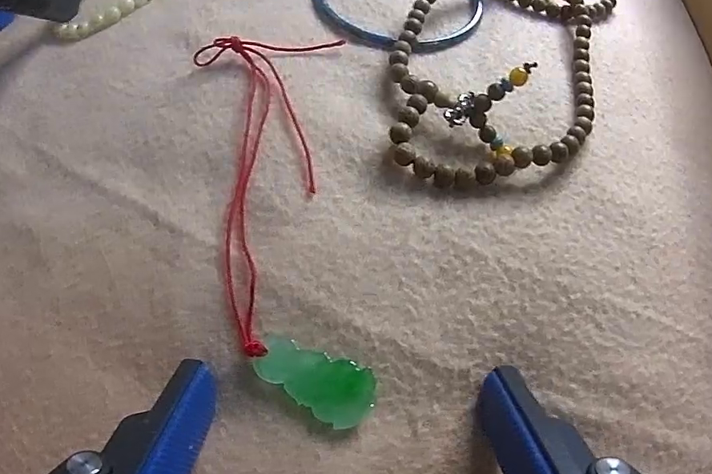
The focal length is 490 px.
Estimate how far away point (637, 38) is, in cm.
18.2
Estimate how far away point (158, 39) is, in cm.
18.1
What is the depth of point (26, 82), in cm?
17.4
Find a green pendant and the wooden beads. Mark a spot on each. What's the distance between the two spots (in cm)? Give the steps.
Green pendant: pixel (319, 383), depth ~ 11.5 cm
Wooden beads: pixel (499, 58), depth ~ 17.0 cm
Offset in the image plane ~ 12.1 cm
Depth offset = 17.0 - 11.5 = 5.5 cm
Straight-line distance = sqrt(offset in the image plane**2 + depth offset**2) = sqrt(12.1**2 + 5.5**2) = 13.3 cm
